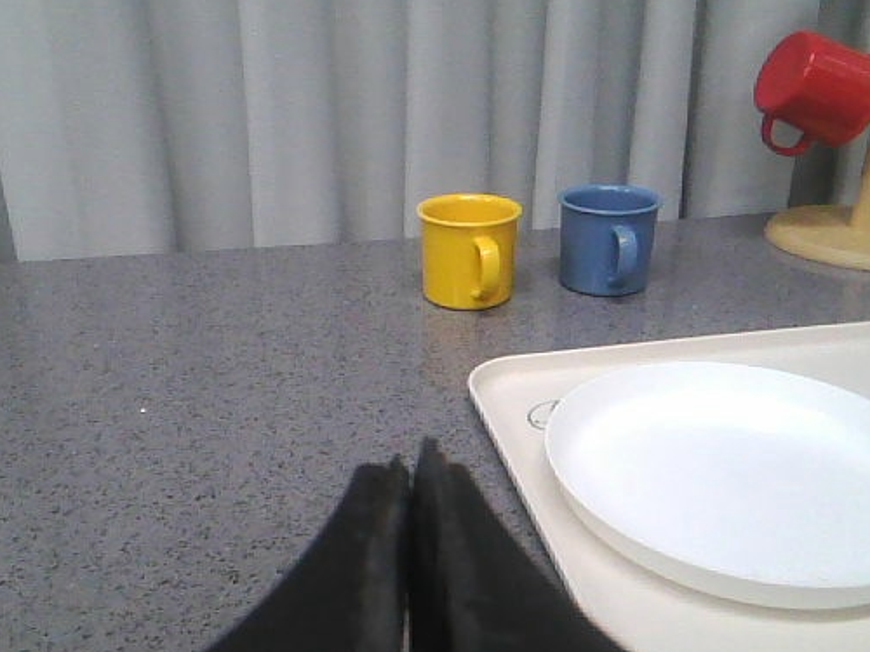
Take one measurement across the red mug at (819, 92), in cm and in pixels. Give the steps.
True span ≈ 9.3 cm
Edges: (797, 154), (838, 43)
Apparent span = √((838 − 797)² + (154 − 43)²) = 118 px
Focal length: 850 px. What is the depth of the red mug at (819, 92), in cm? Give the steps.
Distance = focal length × true span ÷ apparent span = 850 × 9.3 ÷ 118 = 67.0 cm
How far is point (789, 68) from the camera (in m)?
0.681
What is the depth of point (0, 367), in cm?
55.3
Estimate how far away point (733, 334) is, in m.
0.552
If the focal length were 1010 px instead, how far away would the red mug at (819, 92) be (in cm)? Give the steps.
Distance = focal length × true span ÷ apparent span = 1010 × 9.3 ÷ 118 = 79.6 cm
